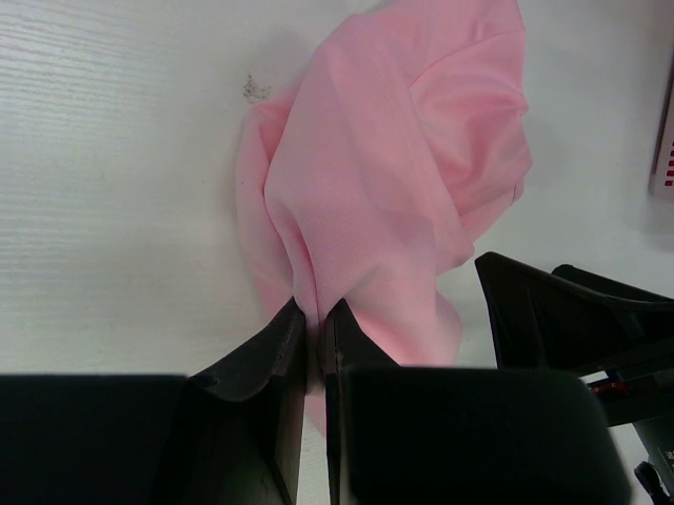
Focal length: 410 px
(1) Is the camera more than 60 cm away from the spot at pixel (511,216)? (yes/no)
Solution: no
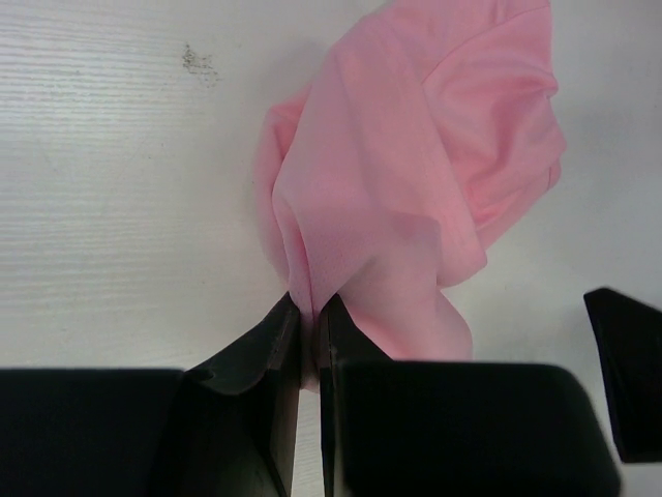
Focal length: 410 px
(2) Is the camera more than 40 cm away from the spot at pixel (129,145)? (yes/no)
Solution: no
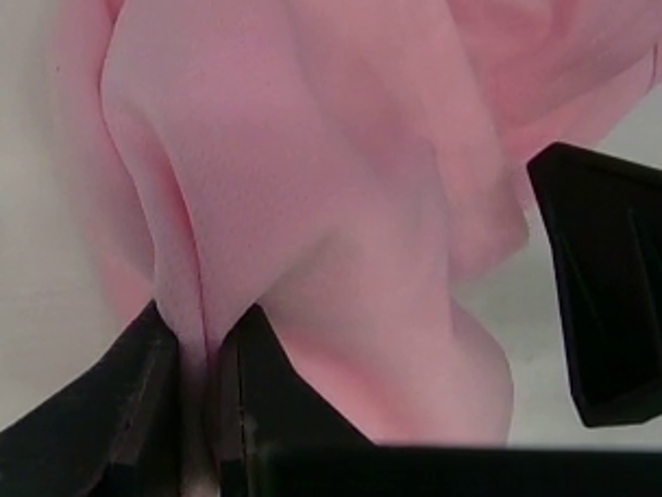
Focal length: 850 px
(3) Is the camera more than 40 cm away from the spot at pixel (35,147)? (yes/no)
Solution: no
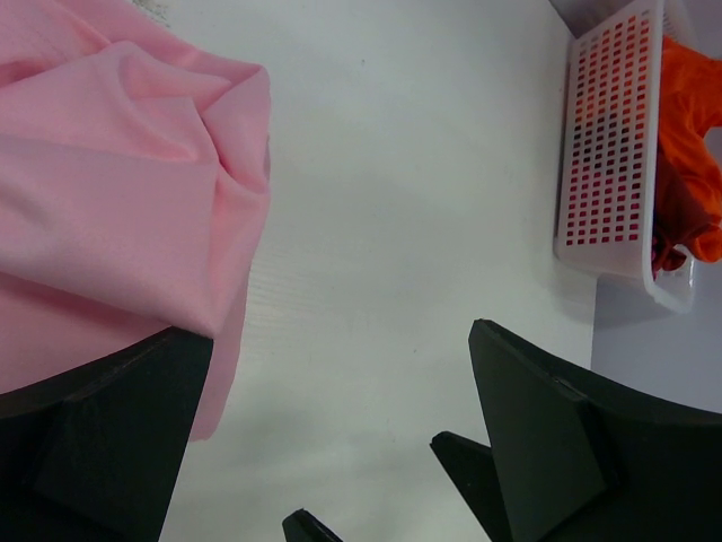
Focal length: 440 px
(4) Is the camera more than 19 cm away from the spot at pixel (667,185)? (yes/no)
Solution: yes
